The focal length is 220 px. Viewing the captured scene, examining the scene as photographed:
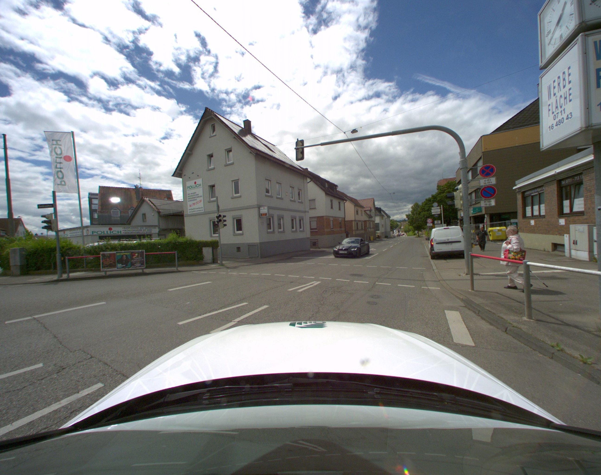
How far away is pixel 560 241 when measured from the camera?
11.2m

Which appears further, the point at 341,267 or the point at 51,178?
the point at 51,178

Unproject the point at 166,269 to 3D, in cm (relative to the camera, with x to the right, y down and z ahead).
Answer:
(-775, 182, 1258)

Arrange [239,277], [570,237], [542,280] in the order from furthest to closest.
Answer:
[570,237] > [239,277] > [542,280]

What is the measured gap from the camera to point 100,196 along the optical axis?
42209 millimetres

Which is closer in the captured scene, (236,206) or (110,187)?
(236,206)

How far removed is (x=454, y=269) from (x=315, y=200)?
2414cm

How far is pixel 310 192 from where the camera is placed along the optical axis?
1256 inches

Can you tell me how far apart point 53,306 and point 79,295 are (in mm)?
1312

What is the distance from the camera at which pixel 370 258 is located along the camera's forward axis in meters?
15.3

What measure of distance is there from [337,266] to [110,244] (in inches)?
505

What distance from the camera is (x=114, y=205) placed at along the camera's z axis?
4191 cm

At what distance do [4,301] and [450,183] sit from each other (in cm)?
5271

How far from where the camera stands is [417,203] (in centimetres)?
7199

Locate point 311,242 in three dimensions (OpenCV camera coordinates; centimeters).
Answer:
(93, 76, 2916)

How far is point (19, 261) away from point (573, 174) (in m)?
29.0

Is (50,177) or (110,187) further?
(110,187)

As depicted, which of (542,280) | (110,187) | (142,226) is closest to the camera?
(542,280)

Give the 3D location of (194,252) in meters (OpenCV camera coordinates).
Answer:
(-7.03, 1.01, 14.30)

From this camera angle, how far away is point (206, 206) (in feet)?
67.6

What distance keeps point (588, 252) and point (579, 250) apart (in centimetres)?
46

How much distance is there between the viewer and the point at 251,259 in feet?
58.1

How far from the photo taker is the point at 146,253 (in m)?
13.0
